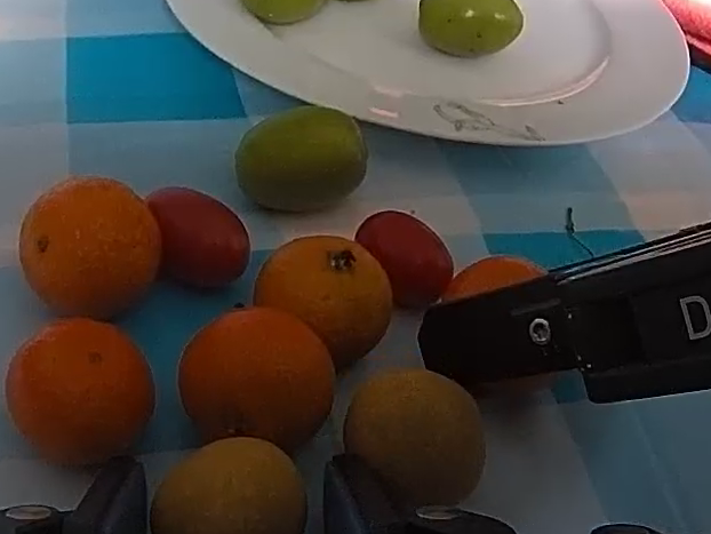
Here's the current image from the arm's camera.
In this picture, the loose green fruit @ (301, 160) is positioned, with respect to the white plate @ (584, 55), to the left.
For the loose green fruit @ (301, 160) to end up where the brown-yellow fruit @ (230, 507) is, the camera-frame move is 1.7 cm left, 7.1 cm down and 7.2 cm back.
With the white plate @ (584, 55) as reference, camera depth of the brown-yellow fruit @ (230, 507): closer.
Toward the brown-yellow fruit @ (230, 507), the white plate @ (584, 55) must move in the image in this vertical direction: down.
